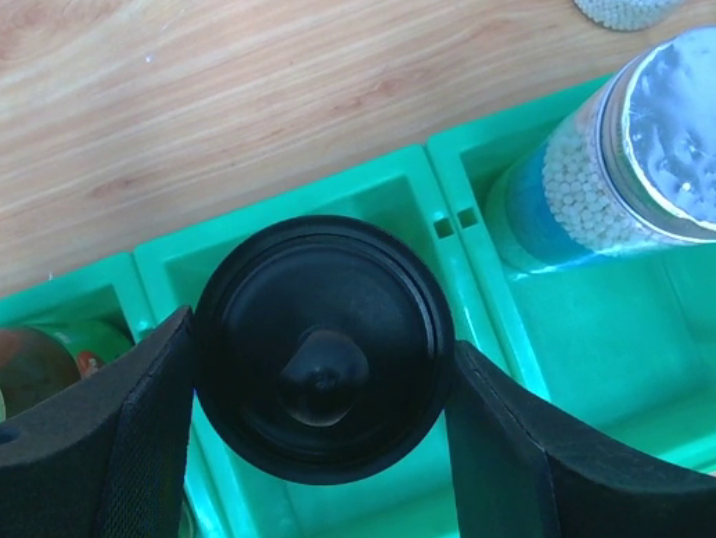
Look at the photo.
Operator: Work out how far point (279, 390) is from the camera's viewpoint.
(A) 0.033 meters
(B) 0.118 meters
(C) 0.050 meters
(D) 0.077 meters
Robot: (B)
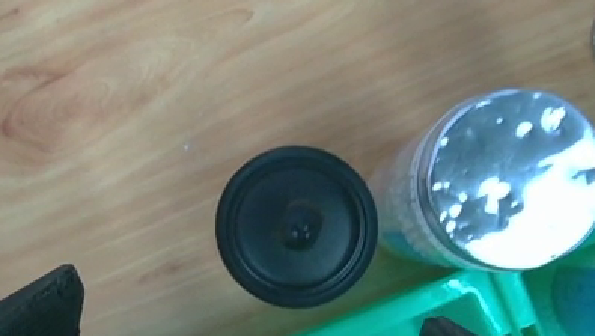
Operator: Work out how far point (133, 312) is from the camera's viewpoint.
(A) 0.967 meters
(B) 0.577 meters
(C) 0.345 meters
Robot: (C)
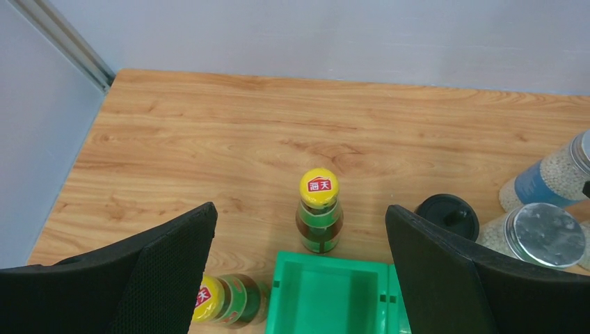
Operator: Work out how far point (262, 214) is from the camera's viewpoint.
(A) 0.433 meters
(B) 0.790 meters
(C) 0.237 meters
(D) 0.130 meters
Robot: (A)
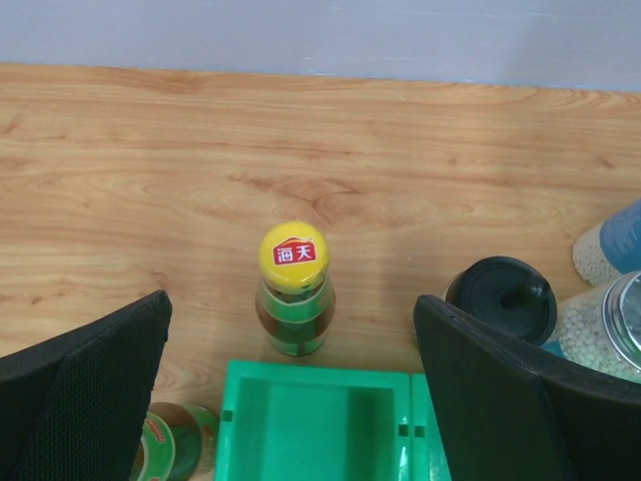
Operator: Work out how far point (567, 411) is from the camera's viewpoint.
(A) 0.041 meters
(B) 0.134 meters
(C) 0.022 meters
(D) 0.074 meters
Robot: (D)
